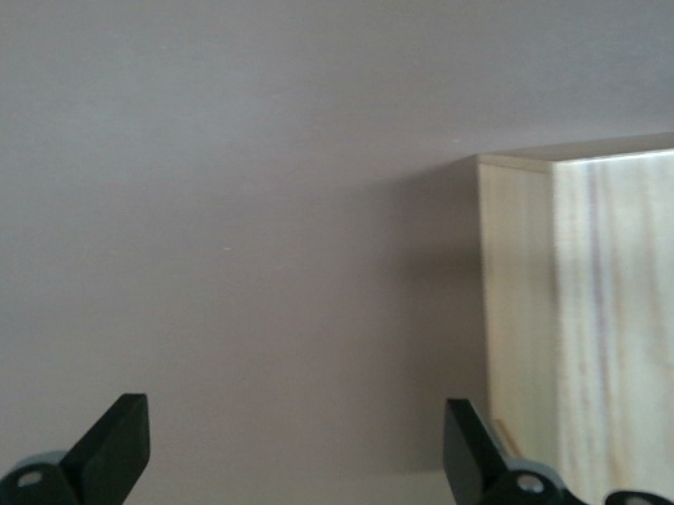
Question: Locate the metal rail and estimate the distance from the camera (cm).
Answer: No metal rail in view, so I can't say.

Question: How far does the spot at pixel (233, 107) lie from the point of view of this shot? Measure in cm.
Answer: The spot at pixel (233, 107) lies at roughly 57.0 cm from the camera.

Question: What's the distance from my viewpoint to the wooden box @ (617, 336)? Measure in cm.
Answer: From where the picture was taken, the wooden box @ (617, 336) is about 40.7 cm away.

